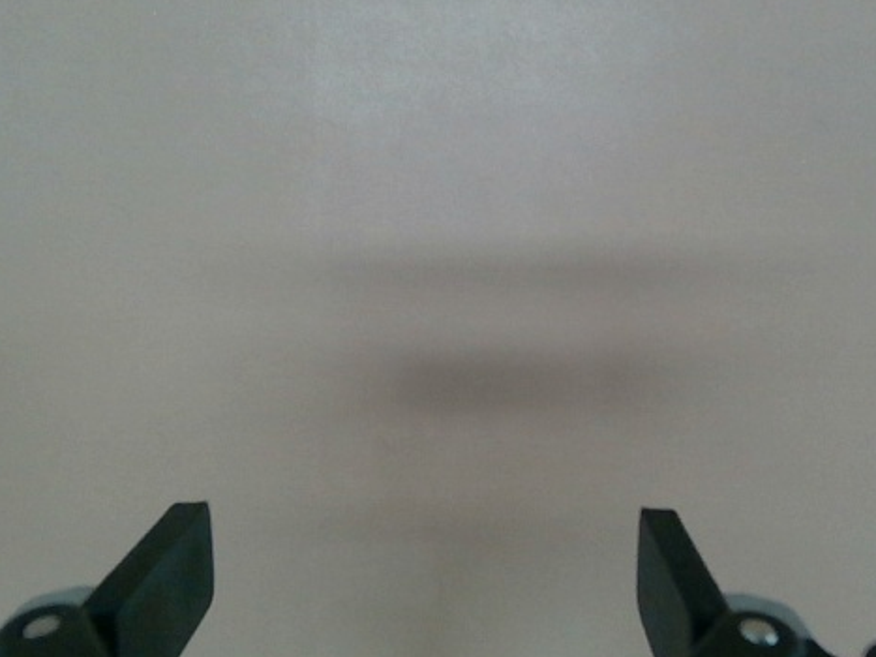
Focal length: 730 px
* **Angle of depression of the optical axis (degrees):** 75 deg
